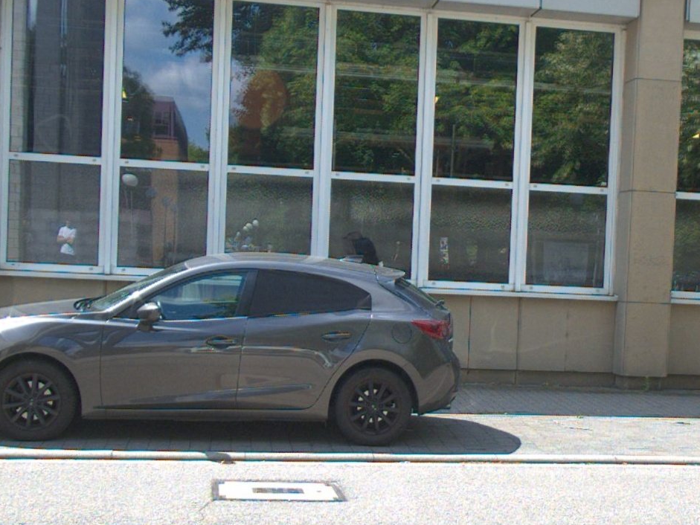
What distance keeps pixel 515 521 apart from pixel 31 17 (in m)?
10.1

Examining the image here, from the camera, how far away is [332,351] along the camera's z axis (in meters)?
9.79

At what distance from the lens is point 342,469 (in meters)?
9.03

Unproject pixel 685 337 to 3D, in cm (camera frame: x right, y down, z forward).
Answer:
(405, 87, 1422)

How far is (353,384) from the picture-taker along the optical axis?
9857mm

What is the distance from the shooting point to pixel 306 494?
8032 mm

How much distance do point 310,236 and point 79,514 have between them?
7157mm

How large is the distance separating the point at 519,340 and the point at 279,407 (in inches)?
194

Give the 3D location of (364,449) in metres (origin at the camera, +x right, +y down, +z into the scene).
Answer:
(0.11, 1.44, 9.73)

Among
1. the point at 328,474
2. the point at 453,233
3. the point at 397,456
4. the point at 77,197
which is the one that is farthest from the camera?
the point at 453,233

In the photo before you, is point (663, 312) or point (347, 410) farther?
point (663, 312)

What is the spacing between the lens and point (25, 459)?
916 centimetres

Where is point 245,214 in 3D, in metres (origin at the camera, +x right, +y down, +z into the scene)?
(-1.19, -0.52, 13.89)

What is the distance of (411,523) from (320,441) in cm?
303

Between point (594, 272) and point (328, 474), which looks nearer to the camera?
point (328, 474)

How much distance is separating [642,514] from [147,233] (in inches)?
308

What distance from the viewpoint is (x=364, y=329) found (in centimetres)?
976

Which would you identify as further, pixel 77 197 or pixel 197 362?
pixel 77 197

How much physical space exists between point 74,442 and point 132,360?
0.80 m

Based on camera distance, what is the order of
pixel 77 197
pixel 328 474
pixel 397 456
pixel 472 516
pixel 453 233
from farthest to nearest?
pixel 453 233 > pixel 77 197 > pixel 397 456 > pixel 328 474 > pixel 472 516

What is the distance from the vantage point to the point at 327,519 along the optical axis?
7035 mm

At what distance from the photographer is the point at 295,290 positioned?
32.7 feet

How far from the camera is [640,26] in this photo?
13.8 metres
